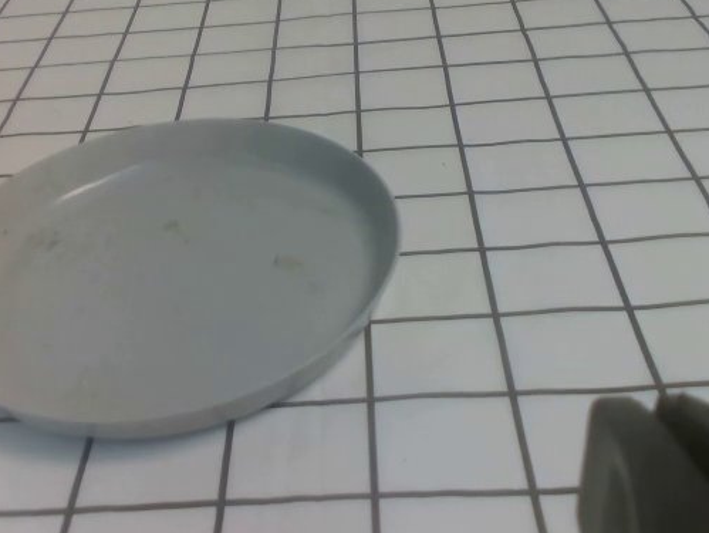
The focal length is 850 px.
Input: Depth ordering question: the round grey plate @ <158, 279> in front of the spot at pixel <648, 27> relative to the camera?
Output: Yes.
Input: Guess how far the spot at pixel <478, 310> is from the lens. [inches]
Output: In camera coordinates, the spot at pixel <478, 310> has a depth of 12.3 inches.
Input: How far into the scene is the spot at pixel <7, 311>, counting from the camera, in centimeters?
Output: Looking through the camera, the spot at pixel <7, 311> is about 32.2 centimeters away.
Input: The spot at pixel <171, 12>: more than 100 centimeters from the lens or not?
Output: No.
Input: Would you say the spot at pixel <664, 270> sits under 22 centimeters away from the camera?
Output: No.
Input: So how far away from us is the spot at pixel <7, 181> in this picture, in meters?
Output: The distance from the camera to the spot at pixel <7, 181> is 0.362 meters.
